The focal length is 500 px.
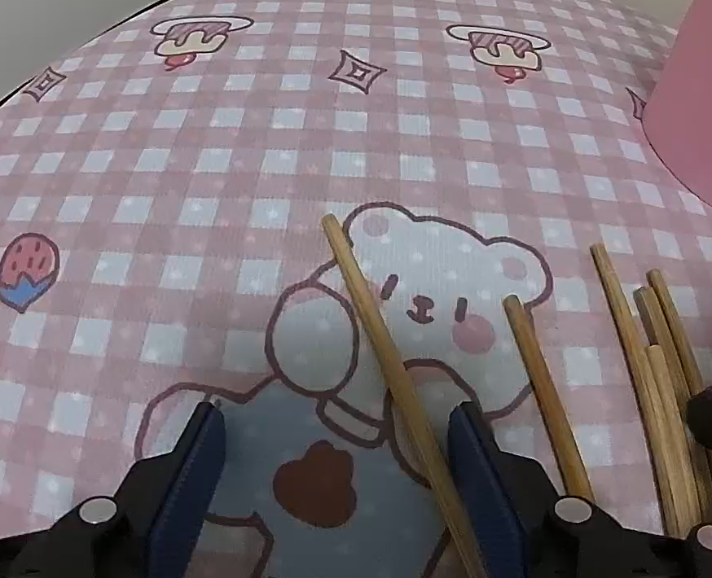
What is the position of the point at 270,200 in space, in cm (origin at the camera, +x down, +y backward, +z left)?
(-2.9, -16.0, 2.7)

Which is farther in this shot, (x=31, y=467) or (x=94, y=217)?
(x=94, y=217)

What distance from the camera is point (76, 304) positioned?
137 millimetres

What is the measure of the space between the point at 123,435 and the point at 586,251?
0.151 m

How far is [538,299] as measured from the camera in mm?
145

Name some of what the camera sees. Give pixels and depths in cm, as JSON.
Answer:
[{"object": "pink checked tablecloth", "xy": [251, 152], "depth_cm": 17.1}]

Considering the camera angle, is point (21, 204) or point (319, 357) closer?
point (319, 357)

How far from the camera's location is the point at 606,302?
0.478ft

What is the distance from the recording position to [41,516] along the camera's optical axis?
10.3 cm

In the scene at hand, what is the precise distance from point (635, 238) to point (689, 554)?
12.5 centimetres

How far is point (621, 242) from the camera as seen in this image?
159 millimetres

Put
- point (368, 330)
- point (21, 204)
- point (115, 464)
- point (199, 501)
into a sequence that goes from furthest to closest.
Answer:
point (21, 204) > point (368, 330) > point (115, 464) > point (199, 501)

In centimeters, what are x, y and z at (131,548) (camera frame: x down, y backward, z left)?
(4.1, -6.6, 3.5)

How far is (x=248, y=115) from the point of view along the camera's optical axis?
183 mm

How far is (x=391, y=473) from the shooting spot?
0.117 meters

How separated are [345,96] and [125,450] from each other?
0.150 metres

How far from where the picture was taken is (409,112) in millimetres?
187

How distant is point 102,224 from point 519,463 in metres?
0.143
